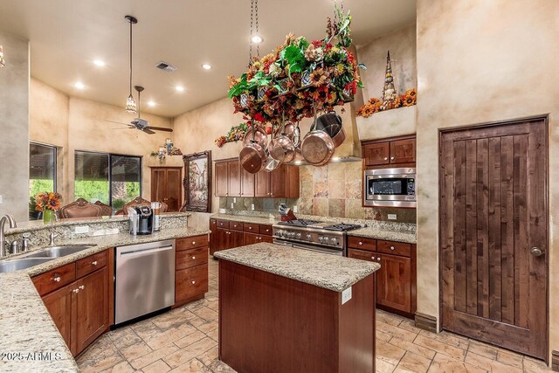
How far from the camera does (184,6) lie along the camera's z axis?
10.9ft

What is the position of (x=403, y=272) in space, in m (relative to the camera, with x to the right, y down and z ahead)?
(1.46, 1.00, 3.26)

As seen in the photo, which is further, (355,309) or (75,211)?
(75,211)

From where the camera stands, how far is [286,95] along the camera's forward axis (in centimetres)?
187

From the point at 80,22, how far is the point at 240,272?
388cm

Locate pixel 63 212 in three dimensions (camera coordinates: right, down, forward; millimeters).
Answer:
(-3030, 367, 3902)

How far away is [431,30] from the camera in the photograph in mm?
2988

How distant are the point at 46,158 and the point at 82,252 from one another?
4931 mm

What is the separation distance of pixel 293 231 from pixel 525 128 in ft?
9.77

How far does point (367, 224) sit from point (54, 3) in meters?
4.90

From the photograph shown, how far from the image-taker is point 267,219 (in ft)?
17.5

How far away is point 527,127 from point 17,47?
20.9ft

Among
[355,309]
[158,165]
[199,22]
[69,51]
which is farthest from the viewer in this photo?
[158,165]

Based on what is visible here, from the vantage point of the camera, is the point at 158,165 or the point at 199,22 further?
the point at 158,165

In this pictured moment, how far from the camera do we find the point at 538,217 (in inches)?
98.0

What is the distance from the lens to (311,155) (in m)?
2.16

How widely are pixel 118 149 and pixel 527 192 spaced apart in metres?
8.06

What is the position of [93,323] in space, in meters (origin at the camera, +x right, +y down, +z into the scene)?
(-1.77, 1.30, 2.65)

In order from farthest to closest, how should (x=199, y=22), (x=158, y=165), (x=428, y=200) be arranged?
(x=158, y=165), (x=199, y=22), (x=428, y=200)

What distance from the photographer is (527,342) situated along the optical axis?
8.25 ft

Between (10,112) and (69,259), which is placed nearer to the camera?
(69,259)

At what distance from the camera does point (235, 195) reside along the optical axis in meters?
5.93

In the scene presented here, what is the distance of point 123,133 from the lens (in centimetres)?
736
